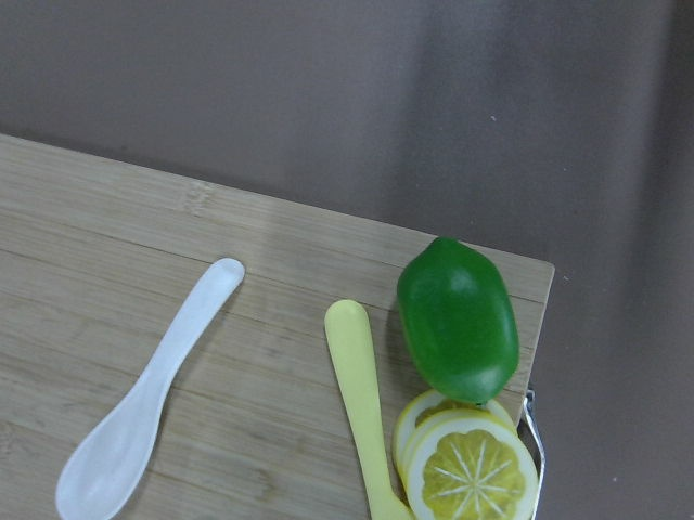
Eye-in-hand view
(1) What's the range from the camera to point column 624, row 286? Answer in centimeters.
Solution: 25.4 centimeters or so.
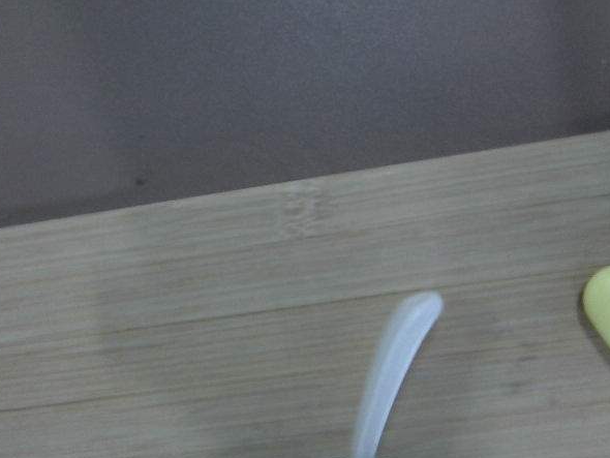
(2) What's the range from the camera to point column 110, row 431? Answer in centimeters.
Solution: 16.6 centimeters or so.
